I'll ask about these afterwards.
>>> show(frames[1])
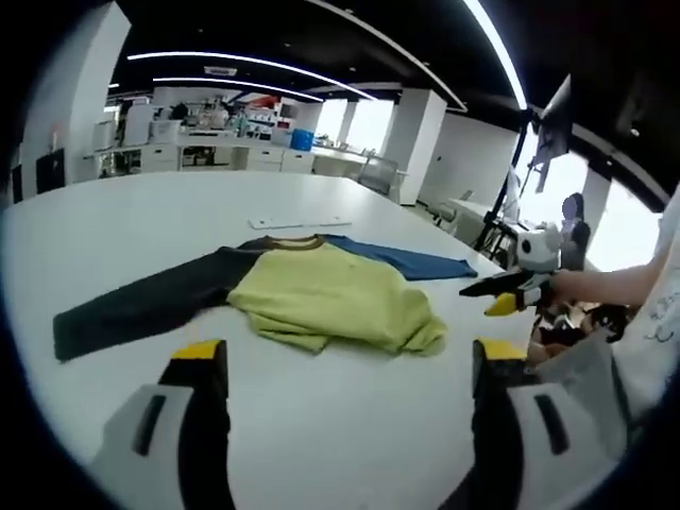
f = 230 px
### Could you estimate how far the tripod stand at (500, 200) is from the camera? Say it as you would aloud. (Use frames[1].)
eighty-seven centimetres

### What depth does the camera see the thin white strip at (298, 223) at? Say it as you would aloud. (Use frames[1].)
fifty-six centimetres

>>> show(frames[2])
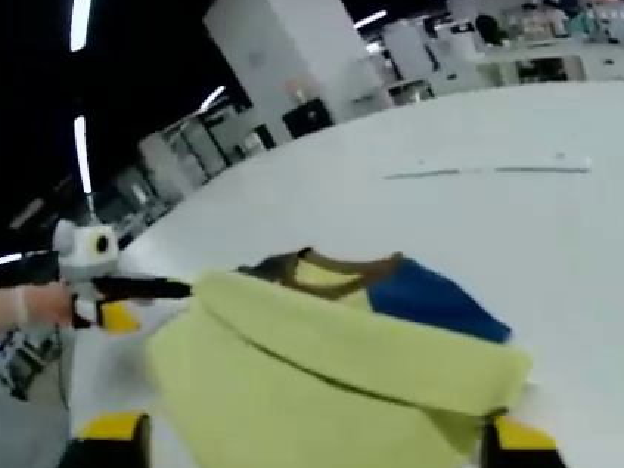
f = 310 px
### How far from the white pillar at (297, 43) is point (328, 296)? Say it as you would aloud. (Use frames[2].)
two hundred eighty-seven centimetres

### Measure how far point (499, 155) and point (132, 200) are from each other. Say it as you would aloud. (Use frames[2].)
six hundred one centimetres

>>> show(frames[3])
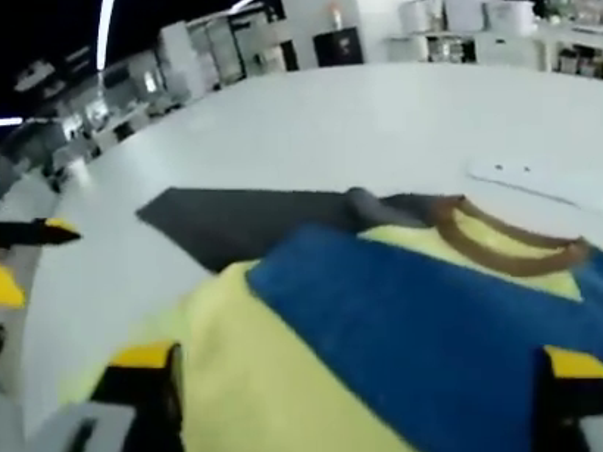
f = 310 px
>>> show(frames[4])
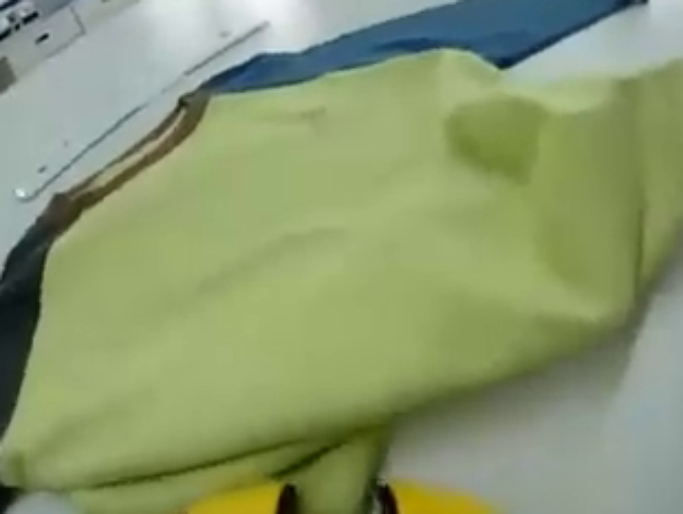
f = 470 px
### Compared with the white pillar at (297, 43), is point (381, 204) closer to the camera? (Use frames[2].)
yes

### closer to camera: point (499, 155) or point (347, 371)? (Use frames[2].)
point (347, 371)

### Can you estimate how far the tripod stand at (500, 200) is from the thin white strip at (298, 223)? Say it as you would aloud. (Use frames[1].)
ninety-two centimetres

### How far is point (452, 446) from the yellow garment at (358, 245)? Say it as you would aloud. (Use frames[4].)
nine centimetres

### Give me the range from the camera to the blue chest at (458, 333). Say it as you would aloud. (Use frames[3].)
fifteen centimetres

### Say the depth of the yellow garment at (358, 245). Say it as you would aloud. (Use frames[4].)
eighteen centimetres

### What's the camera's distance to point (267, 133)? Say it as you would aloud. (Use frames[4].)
twenty-five centimetres

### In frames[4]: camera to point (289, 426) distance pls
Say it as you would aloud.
thirteen centimetres

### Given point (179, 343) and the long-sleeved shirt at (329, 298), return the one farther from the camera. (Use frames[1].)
the long-sleeved shirt at (329, 298)

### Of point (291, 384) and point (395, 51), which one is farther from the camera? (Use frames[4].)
point (395, 51)

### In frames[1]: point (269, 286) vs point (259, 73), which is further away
point (259, 73)

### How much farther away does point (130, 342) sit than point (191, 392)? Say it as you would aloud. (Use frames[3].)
six centimetres

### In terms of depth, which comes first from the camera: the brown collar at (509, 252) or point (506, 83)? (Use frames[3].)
the brown collar at (509, 252)

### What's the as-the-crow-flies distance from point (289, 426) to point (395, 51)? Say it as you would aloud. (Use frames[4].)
twenty-seven centimetres

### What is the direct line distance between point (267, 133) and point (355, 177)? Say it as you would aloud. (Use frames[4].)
seven centimetres

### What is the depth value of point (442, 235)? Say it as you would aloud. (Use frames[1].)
eighty-three centimetres

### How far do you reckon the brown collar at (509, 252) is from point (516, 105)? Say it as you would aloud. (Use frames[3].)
thirty-four centimetres

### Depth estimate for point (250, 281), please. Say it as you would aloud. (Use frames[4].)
eighteen centimetres

